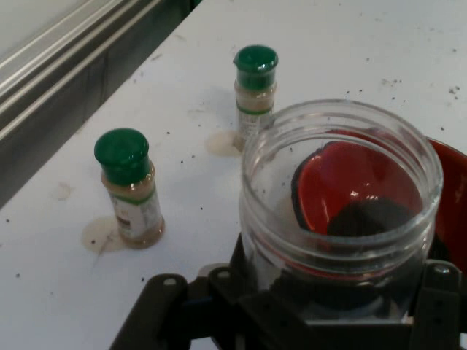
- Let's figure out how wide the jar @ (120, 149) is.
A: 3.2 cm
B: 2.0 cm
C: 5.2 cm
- A
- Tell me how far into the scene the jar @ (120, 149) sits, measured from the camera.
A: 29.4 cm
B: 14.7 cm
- A
